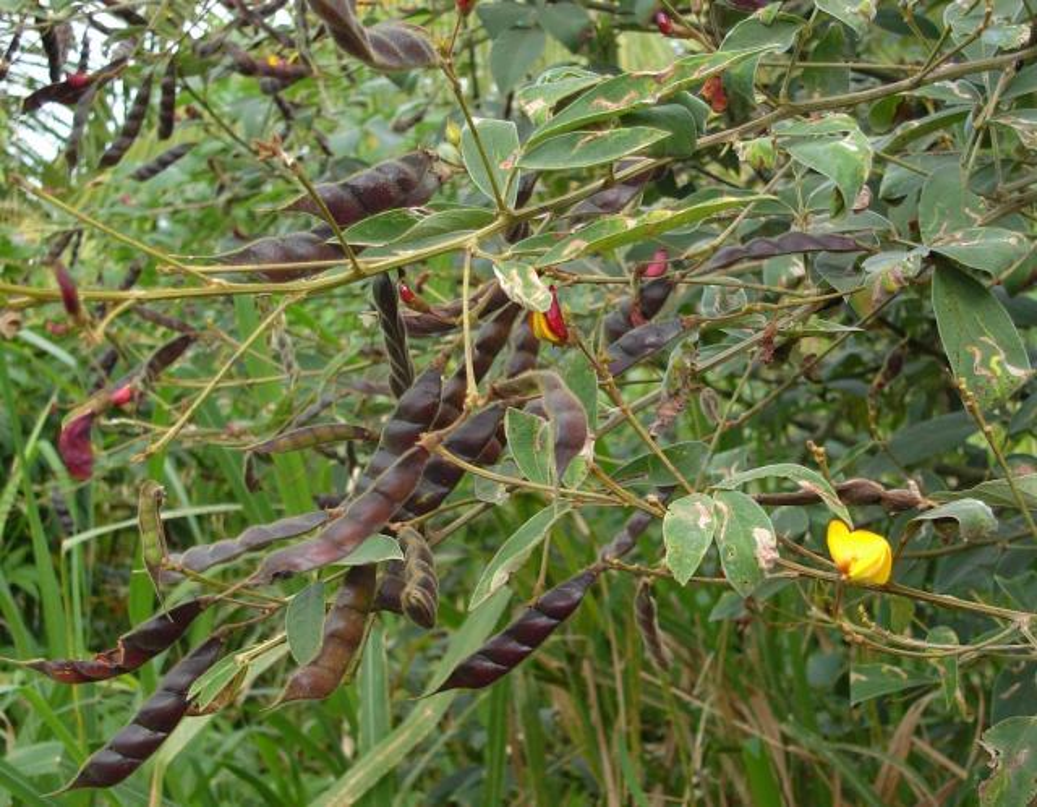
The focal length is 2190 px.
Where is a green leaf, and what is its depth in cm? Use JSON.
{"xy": [637, 91], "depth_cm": 58.3}
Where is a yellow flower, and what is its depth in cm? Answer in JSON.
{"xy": [859, 553], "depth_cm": 58.8}
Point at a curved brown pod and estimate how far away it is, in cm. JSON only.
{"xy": [127, 647], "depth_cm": 60.5}
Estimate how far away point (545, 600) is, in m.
0.63
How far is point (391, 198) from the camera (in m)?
0.63
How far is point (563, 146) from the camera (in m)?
0.59
